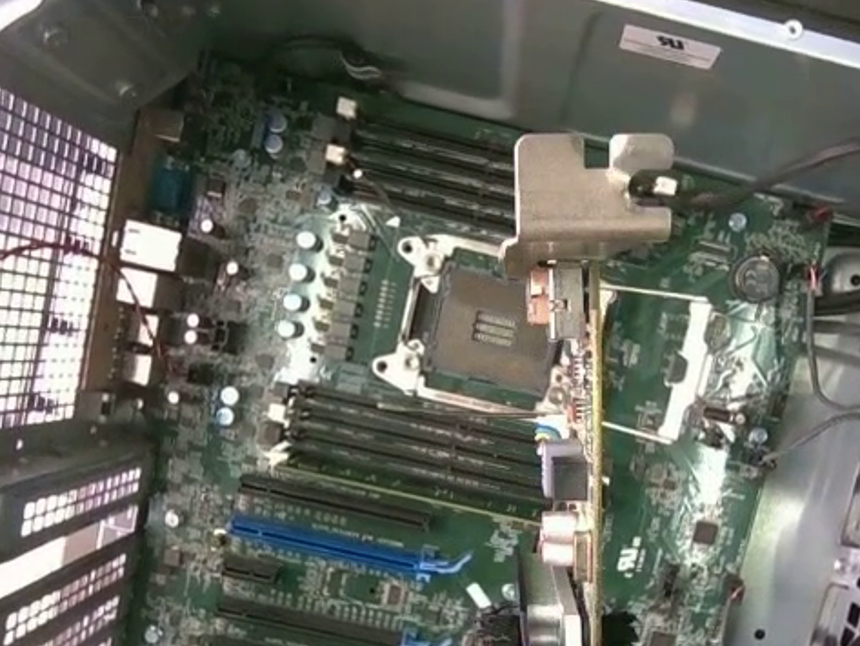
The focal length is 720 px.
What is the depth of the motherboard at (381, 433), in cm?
33.8
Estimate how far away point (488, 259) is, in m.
0.330
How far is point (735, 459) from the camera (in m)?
0.343
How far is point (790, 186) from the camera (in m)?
0.321
